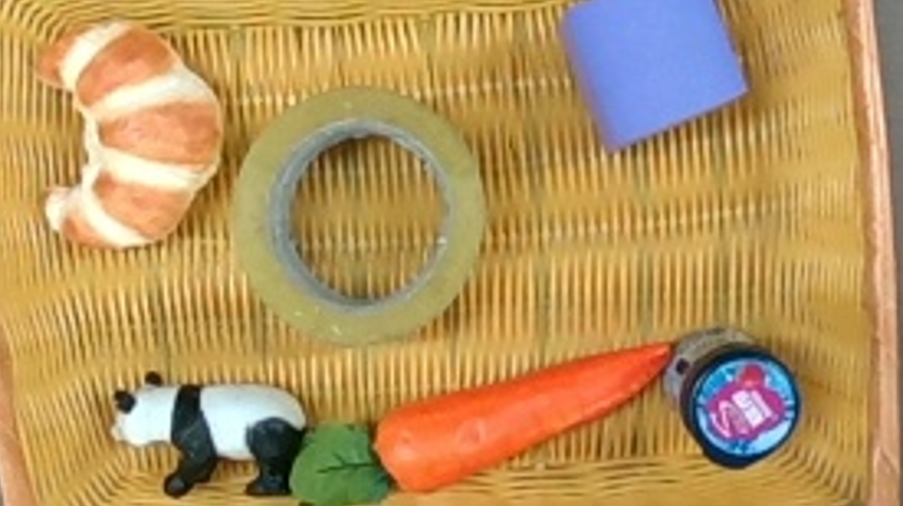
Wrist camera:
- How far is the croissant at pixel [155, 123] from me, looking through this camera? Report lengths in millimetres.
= 548
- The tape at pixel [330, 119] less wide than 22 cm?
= yes
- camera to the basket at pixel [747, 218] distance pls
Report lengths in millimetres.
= 595
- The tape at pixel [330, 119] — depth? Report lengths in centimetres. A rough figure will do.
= 57
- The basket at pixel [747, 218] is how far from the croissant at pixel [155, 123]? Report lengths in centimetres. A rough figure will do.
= 27
